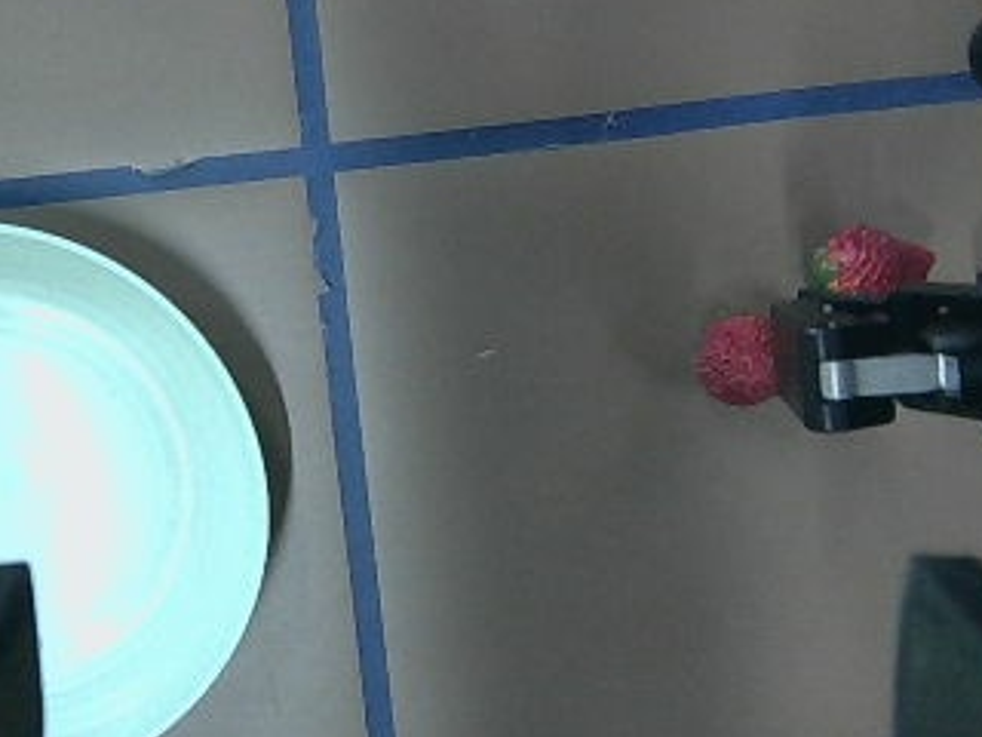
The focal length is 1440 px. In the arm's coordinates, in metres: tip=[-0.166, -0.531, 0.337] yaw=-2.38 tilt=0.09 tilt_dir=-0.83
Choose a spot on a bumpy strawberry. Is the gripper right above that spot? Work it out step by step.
Bumpy strawberry: at (866, 262)
Going straight down, the gripper lands at: (417, 253)
Offset right in the image: about 0.146 m
Offset up in the image: about -0.001 m
Image right, in the arm's axes = (cos(yaw), sin(yaw)) = (cos(-2.38), sin(-2.38)) = (-0.724, -0.690)
Image up, in the arm's axes = (-sin(yaw), cos(yaw)) = (0.690, -0.724)
Move = offset right * image right + offset up * image up = 0.146 * (-0.724, -0.690) + (-0.001) * (0.690, -0.724) = (-0.106, -0.100) m
New position = tip + move = (-0.166, -0.531) + (-0.106, -0.100) = (-0.272, -0.631) m
Length of the move = sqrt((-0.106)^2 + (-0.100)^2) = 0.146 m
Lined up (within 0.02 m)? 0.146 >= 0.02, so no
